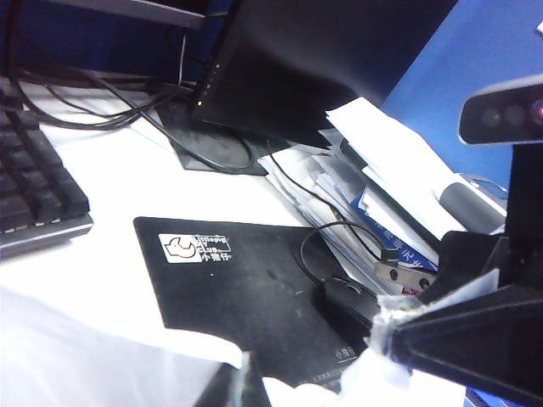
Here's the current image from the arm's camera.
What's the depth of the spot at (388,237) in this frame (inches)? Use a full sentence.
The spot at (388,237) appears at a camera distance of 18.5 in.
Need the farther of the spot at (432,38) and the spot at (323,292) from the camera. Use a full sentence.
Of the spot at (432,38) and the spot at (323,292), the one with the larger depth is the spot at (432,38).
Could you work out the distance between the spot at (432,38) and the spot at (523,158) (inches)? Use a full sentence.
The distance separating the spot at (432,38) and the spot at (523,158) is roughly 20.9 in.
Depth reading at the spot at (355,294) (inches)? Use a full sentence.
From the viewpoint of this photo, the spot at (355,294) is 15.3 in away.
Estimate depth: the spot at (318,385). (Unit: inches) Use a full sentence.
The estimated depth of the spot at (318,385) from the camera is 12.5 in.
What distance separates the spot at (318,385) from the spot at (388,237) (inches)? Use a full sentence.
A straight line from the spot at (318,385) to the spot at (388,237) would be 8.3 in long.
